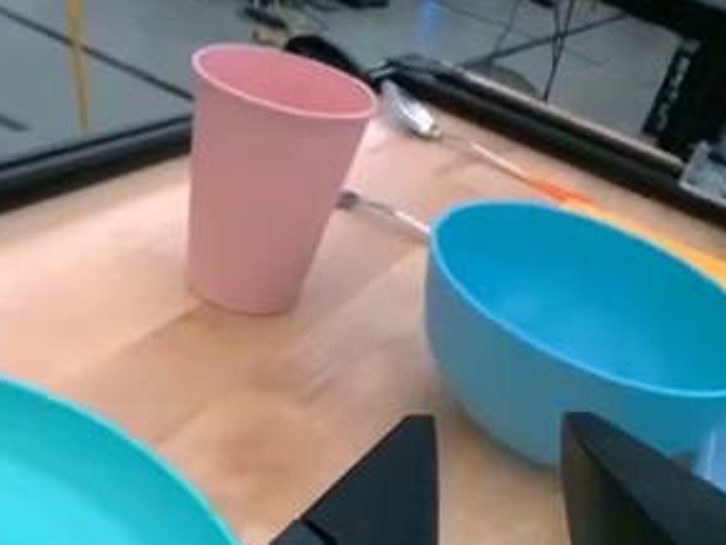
Let me check the distance from the point at <450, 337> to the point at <576, 207>. Answer in centimeters.
Answer: 35.3
Let me check the distance from the point at <340, 164> to the point at <699, 189>. Answer in centimeters.
Answer: 48.2
Let me check the distance from the point at <23, 463> to the point at <31, 249>. Answer in centimeters.
Answer: 15.9
Find the depth of the point at <340, 164>. Answer in centimeters.
Answer: 37.1
How far off is the point at <699, 189> from whoever took this picture, in centimeters?
Answer: 73.0
The point at <450, 337>: more than 44 centimeters from the lens or not?
Answer: No.
What's nearer the camera in this picture, the point at <31, 249> or the point at <23, 463>?
Answer: point at <23, 463>
